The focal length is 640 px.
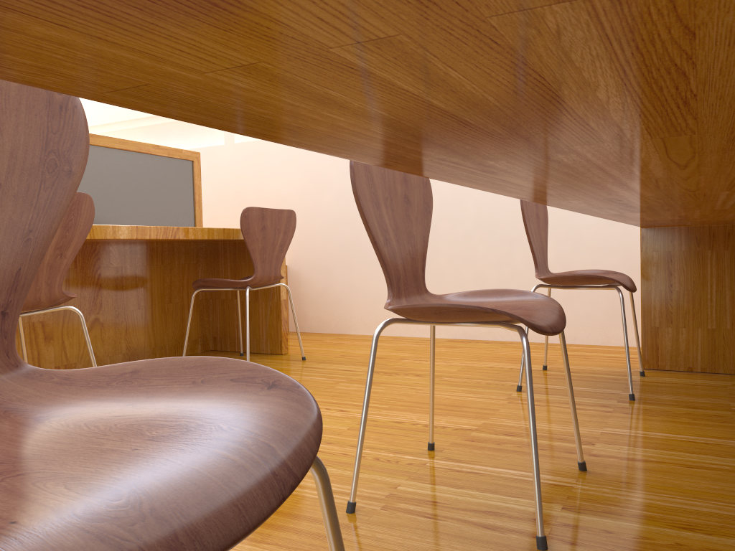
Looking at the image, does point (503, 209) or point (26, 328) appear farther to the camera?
point (503, 209)

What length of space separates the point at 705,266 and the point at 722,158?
2.17 m

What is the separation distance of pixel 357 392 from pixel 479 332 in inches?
53.0

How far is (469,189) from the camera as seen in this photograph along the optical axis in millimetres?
3398

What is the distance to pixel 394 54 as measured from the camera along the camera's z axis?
0.20 meters

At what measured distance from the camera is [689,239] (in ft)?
7.89

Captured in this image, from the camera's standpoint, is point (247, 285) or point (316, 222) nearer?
point (247, 285)

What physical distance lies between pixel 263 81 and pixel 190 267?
3.05 metres

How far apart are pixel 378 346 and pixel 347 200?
0.96 metres

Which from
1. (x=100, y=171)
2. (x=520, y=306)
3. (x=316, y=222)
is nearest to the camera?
(x=520, y=306)

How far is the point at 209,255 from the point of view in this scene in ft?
10.7

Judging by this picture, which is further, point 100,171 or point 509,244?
point 509,244

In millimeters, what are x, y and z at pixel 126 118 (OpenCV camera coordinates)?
(-1720, -1120, 4546)

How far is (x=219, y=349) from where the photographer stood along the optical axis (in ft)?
10.7

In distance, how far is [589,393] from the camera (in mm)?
2123

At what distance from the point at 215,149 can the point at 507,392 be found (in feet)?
9.11

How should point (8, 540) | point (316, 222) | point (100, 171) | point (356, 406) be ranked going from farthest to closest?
point (316, 222) → point (100, 171) → point (356, 406) → point (8, 540)

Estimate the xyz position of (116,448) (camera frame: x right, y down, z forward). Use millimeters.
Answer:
(-174, 120, 441)

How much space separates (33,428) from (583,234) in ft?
9.74

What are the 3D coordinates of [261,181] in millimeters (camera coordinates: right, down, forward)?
(-669, -592, 4023)

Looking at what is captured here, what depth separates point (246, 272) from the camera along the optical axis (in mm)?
3153

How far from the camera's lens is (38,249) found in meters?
0.61

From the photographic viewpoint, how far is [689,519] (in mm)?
1143
